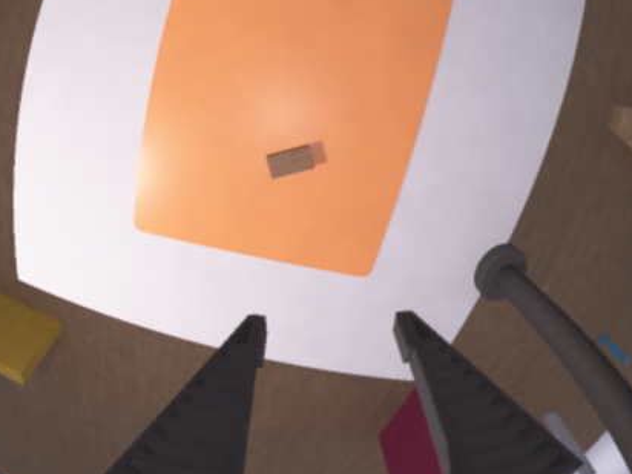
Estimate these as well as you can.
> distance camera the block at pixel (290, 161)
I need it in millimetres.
367mm.
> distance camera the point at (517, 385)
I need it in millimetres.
1763mm.
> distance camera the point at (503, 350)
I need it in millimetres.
1596mm.
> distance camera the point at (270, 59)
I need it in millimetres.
335mm.
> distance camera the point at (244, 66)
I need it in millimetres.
335mm.
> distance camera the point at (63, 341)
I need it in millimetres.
1313mm.
